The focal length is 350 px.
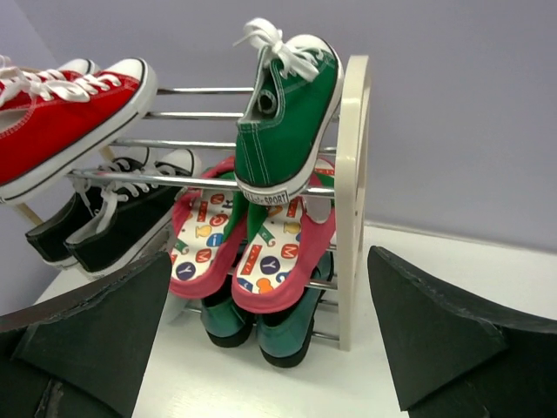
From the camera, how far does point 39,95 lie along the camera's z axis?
1.147 ft

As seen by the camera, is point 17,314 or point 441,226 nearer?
point 17,314

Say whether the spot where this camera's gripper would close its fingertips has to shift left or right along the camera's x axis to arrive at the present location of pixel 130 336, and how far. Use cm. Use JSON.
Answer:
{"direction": "left", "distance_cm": 4.2}

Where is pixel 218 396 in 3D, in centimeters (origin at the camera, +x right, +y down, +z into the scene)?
(-9.6, 28.5, 52.5)

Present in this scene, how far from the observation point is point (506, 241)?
624 mm

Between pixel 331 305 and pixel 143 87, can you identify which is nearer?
pixel 143 87

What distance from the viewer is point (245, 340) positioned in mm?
538

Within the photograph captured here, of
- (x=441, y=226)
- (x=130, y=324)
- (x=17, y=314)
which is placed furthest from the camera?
(x=441, y=226)

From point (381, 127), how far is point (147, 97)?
352mm

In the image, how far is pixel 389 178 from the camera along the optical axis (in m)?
0.621

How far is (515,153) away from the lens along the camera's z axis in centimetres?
50.1

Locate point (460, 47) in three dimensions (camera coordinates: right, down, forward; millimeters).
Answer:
(227, -206, 427)

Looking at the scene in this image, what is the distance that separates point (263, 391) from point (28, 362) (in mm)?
518

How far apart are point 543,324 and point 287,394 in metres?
0.515

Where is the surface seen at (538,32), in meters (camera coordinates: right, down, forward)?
(0.294, -0.203, 0.387)

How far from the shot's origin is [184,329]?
1.994ft

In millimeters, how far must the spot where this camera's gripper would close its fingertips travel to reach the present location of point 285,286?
238

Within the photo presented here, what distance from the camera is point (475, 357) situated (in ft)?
0.220

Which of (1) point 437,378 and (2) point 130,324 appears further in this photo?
(2) point 130,324

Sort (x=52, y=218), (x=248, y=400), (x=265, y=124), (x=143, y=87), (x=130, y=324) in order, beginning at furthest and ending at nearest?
(x=248, y=400) > (x=52, y=218) > (x=143, y=87) > (x=265, y=124) > (x=130, y=324)

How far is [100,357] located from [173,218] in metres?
0.372

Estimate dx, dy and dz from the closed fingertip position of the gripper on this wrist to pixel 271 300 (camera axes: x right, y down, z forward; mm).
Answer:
(-5, 78, 224)

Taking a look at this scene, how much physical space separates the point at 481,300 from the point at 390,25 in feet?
1.466

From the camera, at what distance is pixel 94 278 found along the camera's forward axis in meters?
0.455

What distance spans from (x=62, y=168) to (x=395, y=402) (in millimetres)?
521

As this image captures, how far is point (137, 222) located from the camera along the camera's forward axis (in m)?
0.475

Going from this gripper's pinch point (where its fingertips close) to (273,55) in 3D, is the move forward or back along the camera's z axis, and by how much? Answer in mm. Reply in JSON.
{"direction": "forward", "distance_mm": 151}
